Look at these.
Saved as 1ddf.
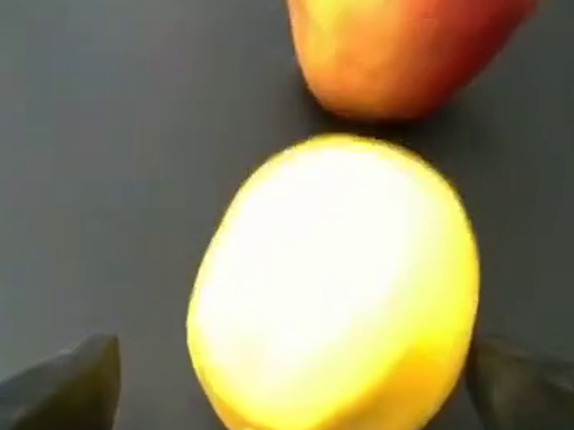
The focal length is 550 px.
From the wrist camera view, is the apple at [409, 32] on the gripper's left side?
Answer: no
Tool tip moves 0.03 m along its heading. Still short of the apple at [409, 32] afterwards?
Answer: yes
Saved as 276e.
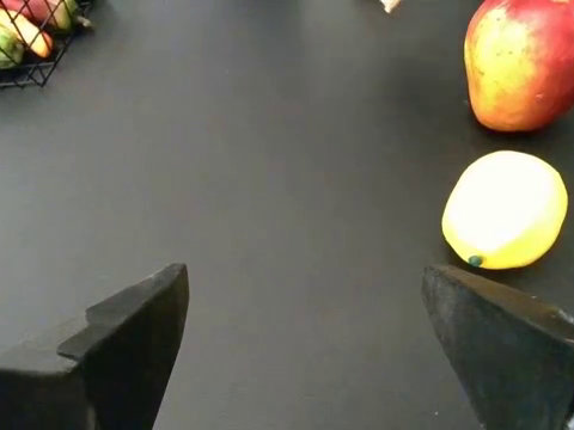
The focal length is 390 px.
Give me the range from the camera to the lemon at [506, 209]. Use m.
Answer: 0.185 m
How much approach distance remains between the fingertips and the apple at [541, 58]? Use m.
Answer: 0.125 m
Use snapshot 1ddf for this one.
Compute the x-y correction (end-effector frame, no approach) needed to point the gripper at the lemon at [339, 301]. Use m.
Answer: right by 0.005 m, up by 0.020 m
